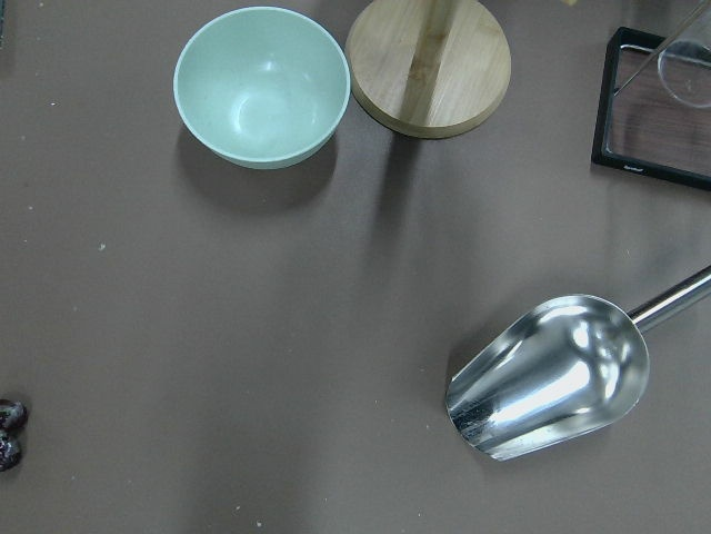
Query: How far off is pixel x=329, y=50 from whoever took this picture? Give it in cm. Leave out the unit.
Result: 40.9
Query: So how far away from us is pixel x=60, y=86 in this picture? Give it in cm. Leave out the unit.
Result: 44.6
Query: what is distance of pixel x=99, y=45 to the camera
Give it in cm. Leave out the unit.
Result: 45.7
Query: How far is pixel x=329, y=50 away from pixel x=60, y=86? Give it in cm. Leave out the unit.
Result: 24.0
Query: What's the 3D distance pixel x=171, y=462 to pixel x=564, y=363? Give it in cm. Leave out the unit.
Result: 30.3
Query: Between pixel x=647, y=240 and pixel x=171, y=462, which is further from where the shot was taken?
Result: pixel x=647, y=240
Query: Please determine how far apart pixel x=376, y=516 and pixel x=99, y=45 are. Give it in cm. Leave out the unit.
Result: 46.0
